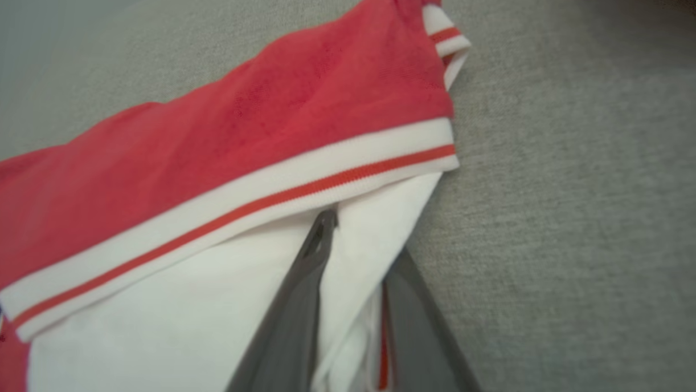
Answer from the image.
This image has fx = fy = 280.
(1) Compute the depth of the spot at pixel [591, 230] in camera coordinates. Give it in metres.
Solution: About 0.076 metres
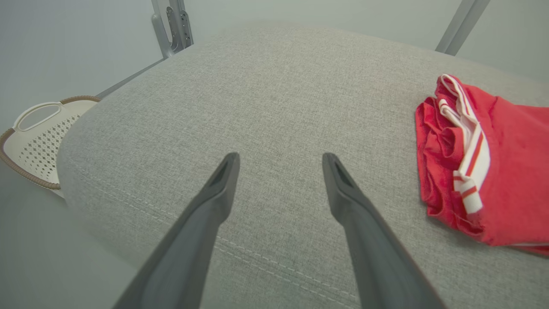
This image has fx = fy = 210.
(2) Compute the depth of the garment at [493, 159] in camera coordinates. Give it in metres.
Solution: About 0.160 metres
